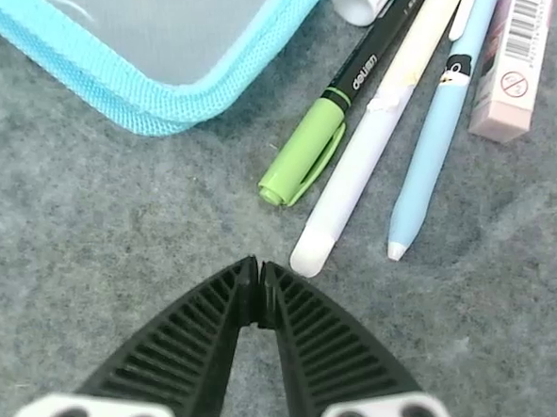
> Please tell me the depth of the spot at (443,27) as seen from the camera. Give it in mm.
about 159 mm
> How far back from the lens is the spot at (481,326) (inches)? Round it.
about 6 in
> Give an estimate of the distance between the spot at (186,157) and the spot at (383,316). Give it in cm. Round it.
about 9 cm
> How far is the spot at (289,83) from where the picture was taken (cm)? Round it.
about 16 cm
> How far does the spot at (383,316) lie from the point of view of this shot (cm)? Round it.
about 14 cm
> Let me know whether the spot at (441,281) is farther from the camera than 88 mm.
yep
